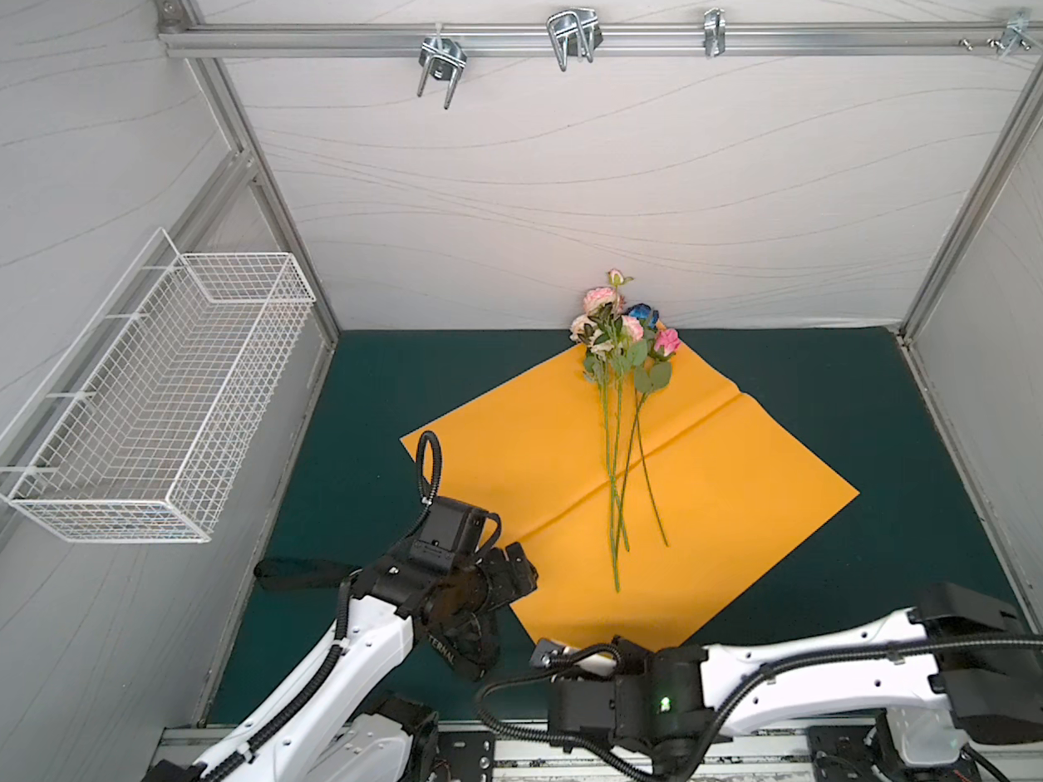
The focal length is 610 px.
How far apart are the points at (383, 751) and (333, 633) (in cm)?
16.5
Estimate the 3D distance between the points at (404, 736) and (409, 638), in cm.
15.0
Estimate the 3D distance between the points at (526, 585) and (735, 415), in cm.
53.1
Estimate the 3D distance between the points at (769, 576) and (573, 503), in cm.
32.1
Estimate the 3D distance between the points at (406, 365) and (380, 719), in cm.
69.4
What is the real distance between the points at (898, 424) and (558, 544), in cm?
66.3
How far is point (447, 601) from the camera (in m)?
0.610
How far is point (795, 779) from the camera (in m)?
0.748
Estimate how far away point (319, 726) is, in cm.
46.5
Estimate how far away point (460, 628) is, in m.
0.747
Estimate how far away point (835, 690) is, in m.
0.451
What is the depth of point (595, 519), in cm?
97.4
